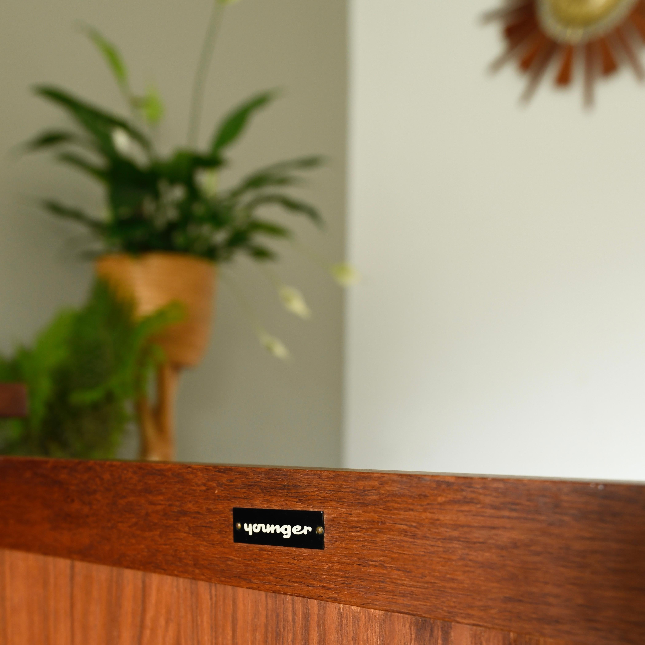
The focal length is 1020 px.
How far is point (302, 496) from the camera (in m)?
0.484
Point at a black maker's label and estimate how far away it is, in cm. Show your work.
Pixel: (279, 527)
Opposite edges: (233, 524), (324, 531)
Apparent span = sqrt((324 - 233)^2 + (531 - 524)^2) = 91 px
Physical span ≈ 4.4 cm
Depth = focal length * physical span / apparent span = 1020 * 4.4 / 91 = 49.3 cm
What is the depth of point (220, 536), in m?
0.507
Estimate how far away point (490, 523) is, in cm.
45.1
